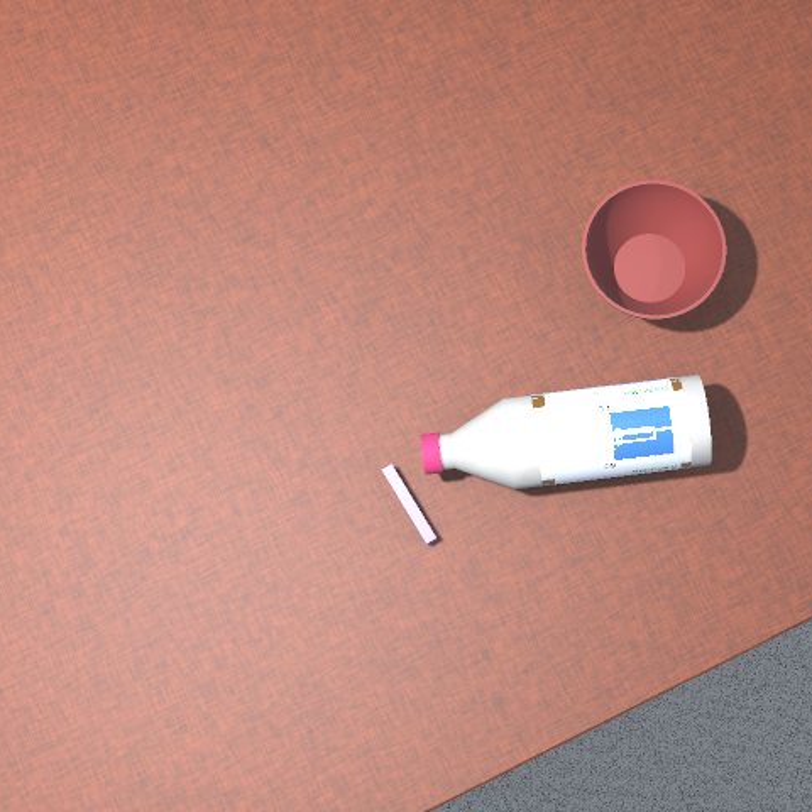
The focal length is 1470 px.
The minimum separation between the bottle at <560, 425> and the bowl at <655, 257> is 4 centimetres.
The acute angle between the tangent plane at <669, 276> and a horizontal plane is 0°.
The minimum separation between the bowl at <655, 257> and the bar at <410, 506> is 20 centimetres.
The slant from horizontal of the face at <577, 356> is 0°.
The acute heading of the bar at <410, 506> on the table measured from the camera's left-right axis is 59°.
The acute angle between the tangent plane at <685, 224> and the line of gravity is 29°.
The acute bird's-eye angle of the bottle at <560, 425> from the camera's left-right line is 6°.
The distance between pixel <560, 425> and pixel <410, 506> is 14 centimetres.
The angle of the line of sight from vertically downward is 12°.
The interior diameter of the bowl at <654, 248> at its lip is 10 centimetres.
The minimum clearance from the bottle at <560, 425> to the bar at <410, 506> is 2 centimetres.
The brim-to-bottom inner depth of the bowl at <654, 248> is 5 centimetres.
